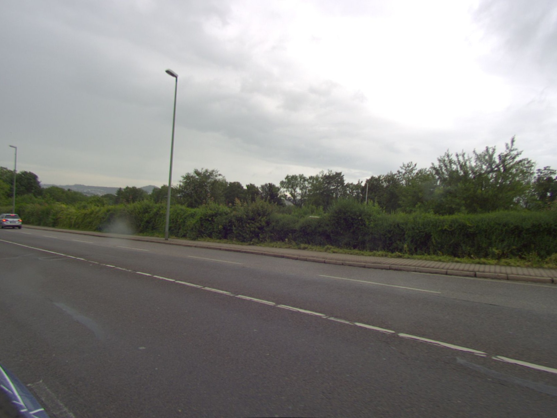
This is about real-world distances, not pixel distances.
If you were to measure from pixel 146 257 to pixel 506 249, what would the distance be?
12.6 meters

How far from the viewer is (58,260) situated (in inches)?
460

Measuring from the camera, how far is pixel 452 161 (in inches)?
670

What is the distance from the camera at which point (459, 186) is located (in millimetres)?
14809

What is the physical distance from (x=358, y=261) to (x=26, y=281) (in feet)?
32.2

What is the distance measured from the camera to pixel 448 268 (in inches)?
430

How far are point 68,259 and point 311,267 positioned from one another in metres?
8.17

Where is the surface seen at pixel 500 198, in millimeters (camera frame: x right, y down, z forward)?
(9912, -476, 15402)

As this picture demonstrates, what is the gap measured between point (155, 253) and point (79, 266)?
4893mm

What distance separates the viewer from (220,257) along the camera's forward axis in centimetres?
1377

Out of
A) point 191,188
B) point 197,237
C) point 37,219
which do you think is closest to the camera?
point 197,237

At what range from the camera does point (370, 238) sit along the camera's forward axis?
14.5 m

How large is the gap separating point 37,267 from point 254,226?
33.3 feet

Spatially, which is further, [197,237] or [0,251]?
[197,237]

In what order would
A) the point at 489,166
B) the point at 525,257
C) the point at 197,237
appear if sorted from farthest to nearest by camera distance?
the point at 197,237, the point at 489,166, the point at 525,257

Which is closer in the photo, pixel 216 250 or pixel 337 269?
pixel 337 269

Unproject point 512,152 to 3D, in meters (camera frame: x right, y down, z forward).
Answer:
(10.78, -2.53, 15.81)

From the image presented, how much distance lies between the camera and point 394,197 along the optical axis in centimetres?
7529

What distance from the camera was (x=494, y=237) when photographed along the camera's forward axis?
11.9m

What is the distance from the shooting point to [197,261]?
11.9m

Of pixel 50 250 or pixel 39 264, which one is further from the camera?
pixel 50 250

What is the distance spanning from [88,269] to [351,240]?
10.1m

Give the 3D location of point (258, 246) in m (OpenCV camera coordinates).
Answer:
(-1.05, 1.87, 18.03)
